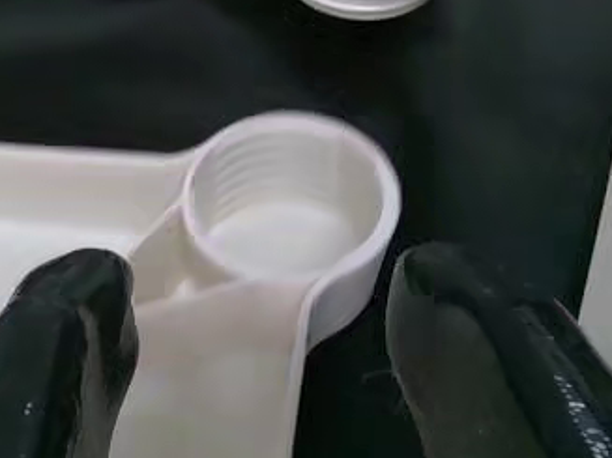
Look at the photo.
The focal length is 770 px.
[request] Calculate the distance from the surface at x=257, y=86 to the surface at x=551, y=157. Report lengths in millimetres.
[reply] 92 millimetres
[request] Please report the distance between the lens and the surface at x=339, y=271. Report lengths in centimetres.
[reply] 16.8 centimetres
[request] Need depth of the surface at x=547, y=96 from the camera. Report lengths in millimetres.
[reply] 257 millimetres
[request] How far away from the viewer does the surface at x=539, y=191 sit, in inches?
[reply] 9.2 inches
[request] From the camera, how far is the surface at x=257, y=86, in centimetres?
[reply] 24.9 centimetres
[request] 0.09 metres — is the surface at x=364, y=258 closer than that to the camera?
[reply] no
